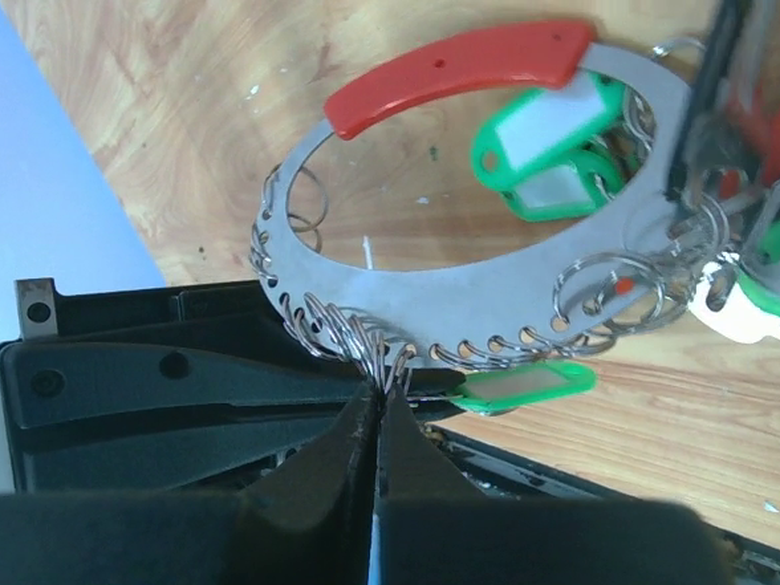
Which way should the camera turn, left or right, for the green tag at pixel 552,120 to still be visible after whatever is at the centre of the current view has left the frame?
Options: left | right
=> right
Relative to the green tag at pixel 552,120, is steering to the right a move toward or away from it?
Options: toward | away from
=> toward
